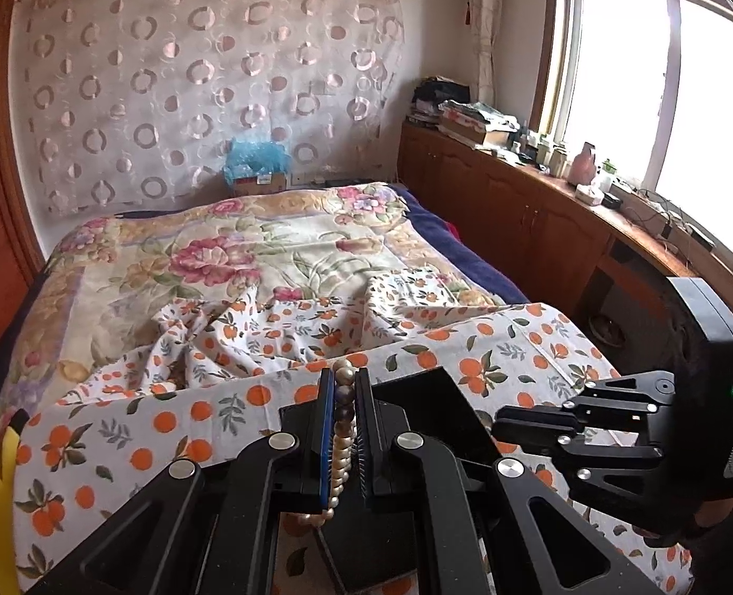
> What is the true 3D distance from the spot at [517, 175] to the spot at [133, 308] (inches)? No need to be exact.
62
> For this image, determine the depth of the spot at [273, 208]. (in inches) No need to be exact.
45
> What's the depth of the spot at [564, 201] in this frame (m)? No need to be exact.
1.13
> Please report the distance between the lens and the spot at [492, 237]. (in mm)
1563
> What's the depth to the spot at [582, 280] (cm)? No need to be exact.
115
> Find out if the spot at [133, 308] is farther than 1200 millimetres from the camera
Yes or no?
no
